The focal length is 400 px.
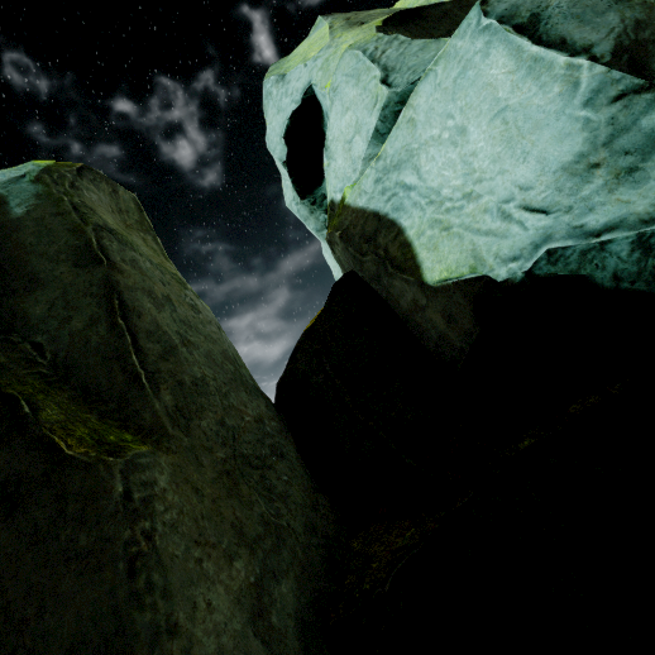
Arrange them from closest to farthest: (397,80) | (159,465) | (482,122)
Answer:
(159,465) → (482,122) → (397,80)

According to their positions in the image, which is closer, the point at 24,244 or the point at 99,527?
the point at 99,527

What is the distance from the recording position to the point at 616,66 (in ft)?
5.39

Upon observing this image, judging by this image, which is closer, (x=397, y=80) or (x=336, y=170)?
(x=397, y=80)

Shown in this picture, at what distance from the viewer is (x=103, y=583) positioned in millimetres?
1256

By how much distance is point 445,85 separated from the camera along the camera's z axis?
2166 mm

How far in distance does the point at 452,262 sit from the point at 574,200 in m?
0.62

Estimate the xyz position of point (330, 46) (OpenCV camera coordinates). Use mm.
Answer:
(30, -2783, 3842)

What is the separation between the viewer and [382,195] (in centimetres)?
276

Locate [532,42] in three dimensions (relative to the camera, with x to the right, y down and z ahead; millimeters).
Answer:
(919, -1281, 1783)

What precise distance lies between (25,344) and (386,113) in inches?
101

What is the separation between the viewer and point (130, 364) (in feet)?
6.74

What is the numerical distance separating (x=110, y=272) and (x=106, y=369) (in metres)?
0.62

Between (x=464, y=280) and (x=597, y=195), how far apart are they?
2.17 feet

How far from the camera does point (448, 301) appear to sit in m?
2.25

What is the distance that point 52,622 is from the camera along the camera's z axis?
1207 millimetres

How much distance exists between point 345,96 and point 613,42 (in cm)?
179

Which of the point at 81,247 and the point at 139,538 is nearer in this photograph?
the point at 139,538

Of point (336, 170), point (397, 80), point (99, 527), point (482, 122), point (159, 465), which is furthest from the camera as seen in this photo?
point (336, 170)

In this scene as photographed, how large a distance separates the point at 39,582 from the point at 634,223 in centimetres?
255

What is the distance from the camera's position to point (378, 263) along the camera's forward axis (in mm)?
2759

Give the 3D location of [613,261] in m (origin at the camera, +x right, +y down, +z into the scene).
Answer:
(1.26, -0.30, 1.82)

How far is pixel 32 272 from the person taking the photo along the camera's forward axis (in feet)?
7.30
